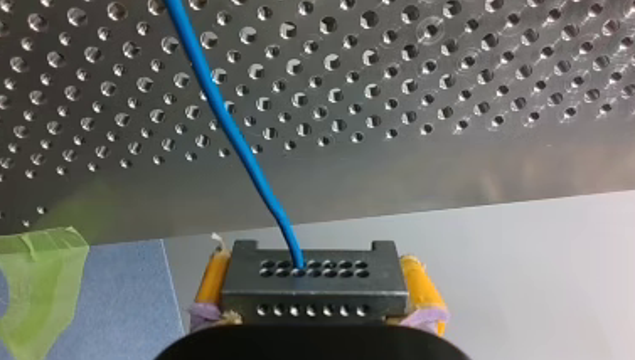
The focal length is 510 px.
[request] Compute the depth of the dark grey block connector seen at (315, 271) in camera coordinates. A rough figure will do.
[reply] roughly 5 inches
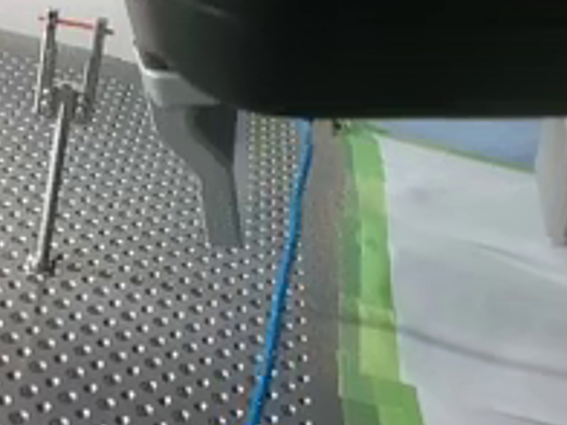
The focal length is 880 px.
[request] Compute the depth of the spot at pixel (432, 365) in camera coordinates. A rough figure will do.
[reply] roughly 23 inches
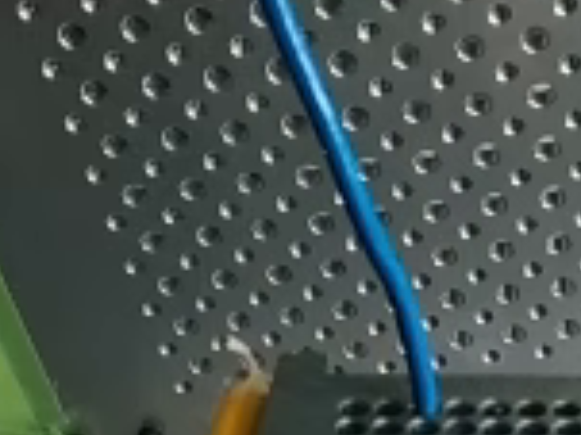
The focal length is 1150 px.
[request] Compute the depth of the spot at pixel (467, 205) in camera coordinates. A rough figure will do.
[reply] roughly 15 inches
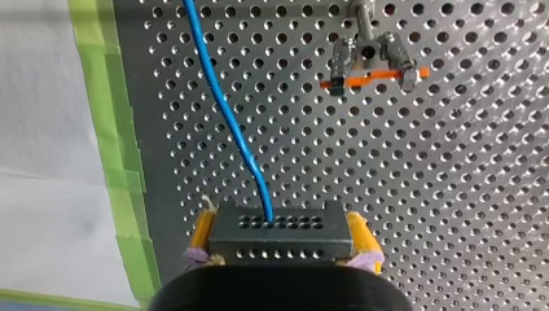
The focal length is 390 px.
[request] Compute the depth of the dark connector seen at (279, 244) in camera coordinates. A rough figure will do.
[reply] roughly 4 inches
